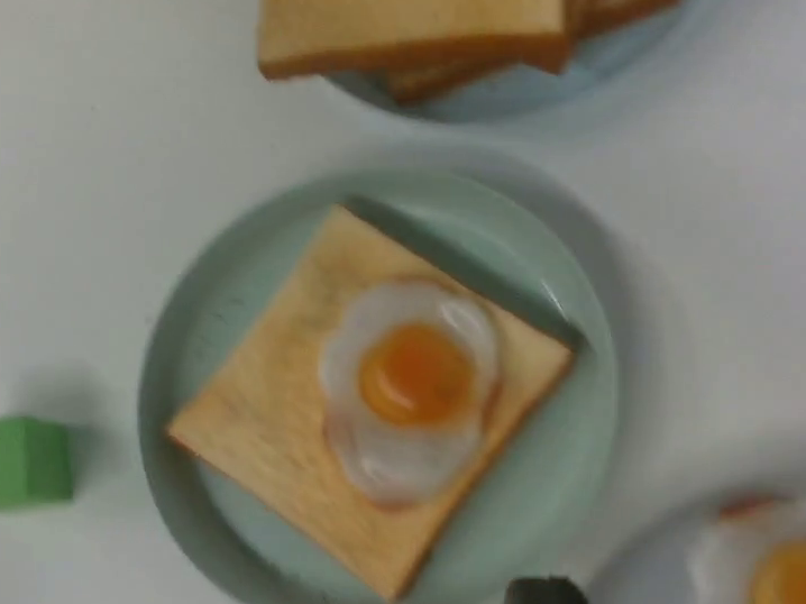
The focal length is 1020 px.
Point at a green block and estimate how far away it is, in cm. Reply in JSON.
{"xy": [9, 450], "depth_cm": 40.7}
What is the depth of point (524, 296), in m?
0.391
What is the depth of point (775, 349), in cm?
36.9
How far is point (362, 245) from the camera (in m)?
0.397
